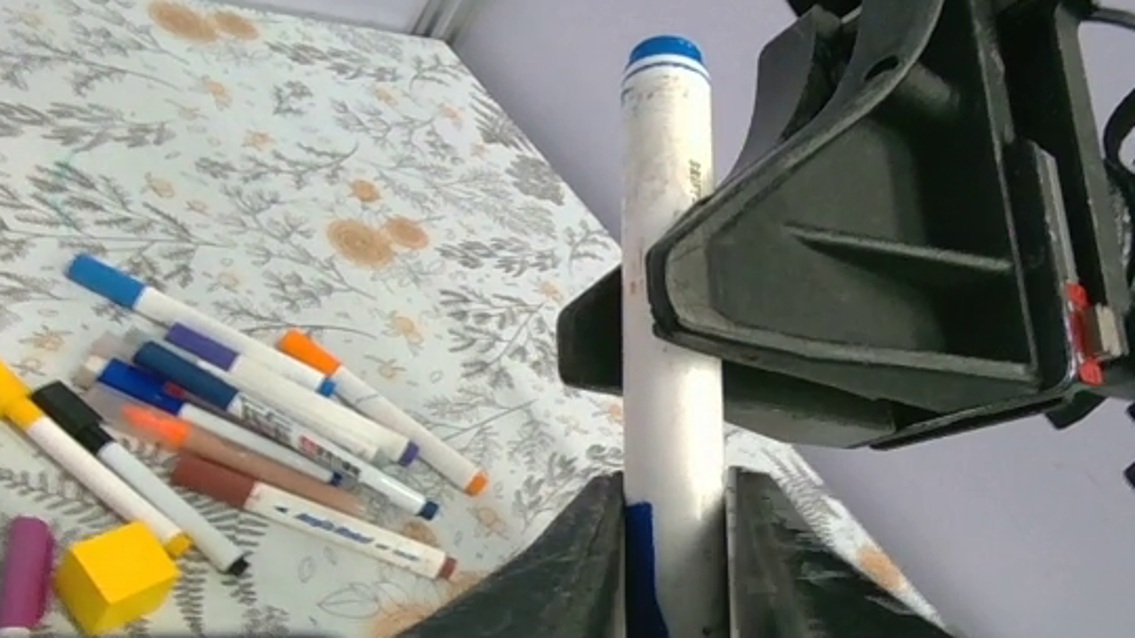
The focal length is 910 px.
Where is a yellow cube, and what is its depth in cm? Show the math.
Pixel: (116, 569)
Edges: (95, 536), (135, 617)
Size in the image = √((135 - 95)² + (617 - 536)²) = 90 px
Physical size ≈ 3.1 cm
Depth = focal length · physical size / size in the image = 910 · 3.1 / 90 = 31.3 cm
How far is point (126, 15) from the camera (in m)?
0.548
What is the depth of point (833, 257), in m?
0.158
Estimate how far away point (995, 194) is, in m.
0.172
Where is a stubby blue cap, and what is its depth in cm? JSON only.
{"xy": [91, 273], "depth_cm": 39.8}
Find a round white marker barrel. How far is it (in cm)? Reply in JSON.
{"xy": [678, 611], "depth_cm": 11.9}
